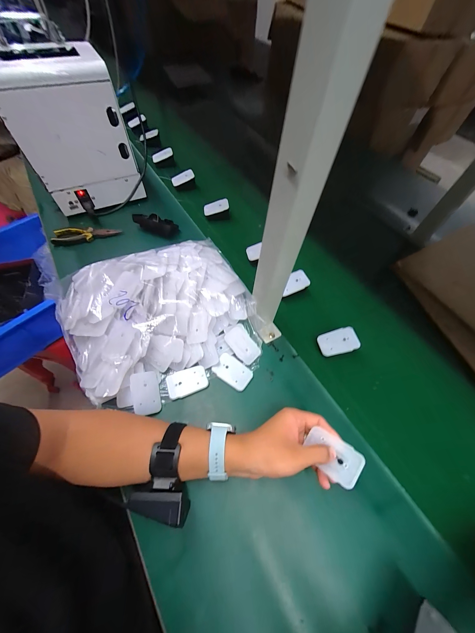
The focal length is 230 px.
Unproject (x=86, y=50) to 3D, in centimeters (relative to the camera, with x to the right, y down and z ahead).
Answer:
(-31.6, -55.4, 48.7)

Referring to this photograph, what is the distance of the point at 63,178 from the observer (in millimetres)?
549

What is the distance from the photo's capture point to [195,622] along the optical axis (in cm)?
26.8

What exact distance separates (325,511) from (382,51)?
1.421 metres

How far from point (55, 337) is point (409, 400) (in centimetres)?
89.8

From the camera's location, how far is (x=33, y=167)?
0.513 m

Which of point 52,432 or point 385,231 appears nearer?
point 52,432

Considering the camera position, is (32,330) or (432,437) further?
(32,330)

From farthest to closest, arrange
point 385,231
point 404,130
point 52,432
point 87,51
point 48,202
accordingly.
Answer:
point 404,130, point 385,231, point 48,202, point 87,51, point 52,432

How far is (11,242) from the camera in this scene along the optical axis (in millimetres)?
784

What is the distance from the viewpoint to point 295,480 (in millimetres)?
345

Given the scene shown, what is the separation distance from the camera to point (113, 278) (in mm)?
423

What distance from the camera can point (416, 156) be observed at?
64.97 inches

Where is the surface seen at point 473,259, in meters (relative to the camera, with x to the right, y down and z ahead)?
(0.565, -0.137, 0.560)

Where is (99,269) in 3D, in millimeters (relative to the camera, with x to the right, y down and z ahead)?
(-249, -85, 422)

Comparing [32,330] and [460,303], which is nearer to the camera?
[460,303]

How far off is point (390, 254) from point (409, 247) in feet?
0.158

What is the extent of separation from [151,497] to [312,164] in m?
0.401

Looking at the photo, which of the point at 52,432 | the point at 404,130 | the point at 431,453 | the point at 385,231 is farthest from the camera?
the point at 404,130

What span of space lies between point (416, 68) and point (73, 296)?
1519mm

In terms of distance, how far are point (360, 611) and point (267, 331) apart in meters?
0.385

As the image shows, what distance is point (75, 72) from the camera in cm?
42.7

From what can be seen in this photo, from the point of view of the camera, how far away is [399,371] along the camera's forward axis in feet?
1.530
